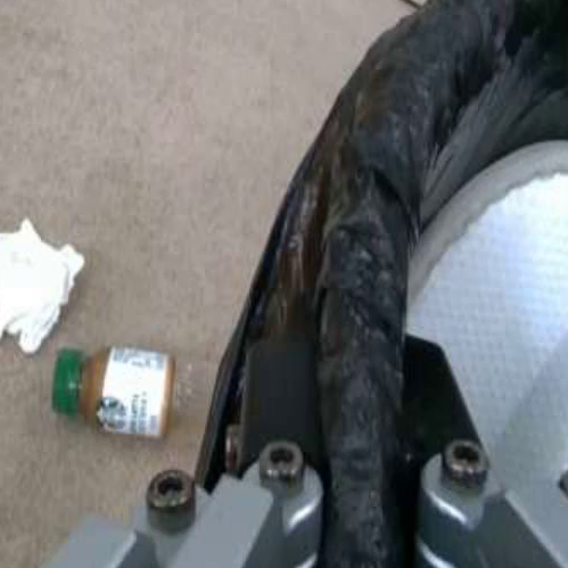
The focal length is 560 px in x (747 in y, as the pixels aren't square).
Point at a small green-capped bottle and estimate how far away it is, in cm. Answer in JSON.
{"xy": [117, 390], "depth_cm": 43.2}
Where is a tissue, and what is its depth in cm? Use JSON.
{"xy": [14, 281], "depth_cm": 47.7}
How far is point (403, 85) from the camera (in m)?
0.107
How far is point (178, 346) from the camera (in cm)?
51.7
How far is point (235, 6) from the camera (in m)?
0.829
